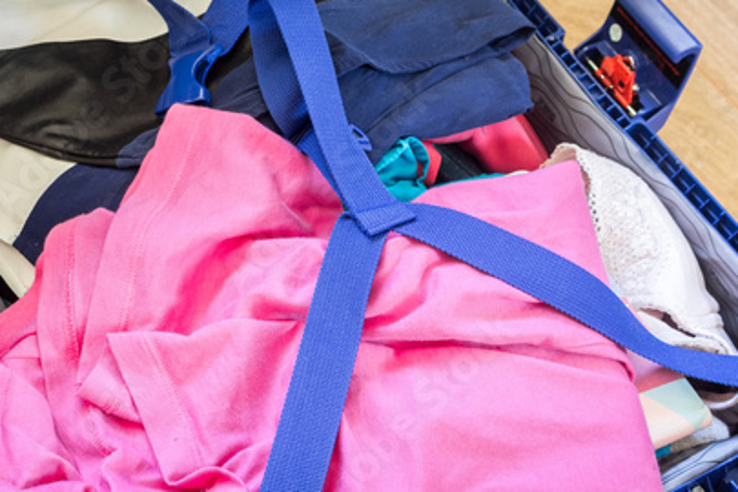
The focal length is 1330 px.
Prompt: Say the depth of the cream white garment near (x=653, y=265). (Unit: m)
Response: approximately 0.706 metres

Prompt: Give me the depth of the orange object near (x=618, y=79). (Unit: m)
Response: approximately 0.767 metres

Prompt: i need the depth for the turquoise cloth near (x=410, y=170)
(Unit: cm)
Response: approximately 72.6 centimetres

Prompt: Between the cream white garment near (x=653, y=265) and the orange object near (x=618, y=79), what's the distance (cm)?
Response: approximately 12.0 centimetres

